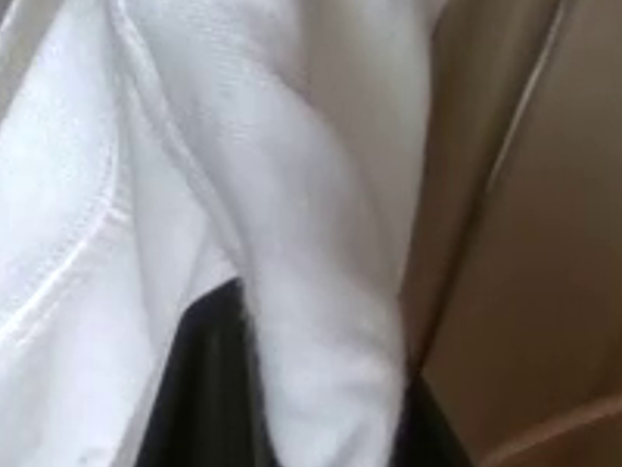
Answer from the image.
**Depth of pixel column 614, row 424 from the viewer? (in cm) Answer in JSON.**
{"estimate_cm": 76.6}

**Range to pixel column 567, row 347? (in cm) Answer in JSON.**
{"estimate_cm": 76.2}

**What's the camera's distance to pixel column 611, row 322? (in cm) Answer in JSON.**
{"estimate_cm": 72.8}

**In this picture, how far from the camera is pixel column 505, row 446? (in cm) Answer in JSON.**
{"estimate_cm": 83.8}

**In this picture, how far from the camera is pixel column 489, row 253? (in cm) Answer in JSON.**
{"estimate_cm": 76.8}

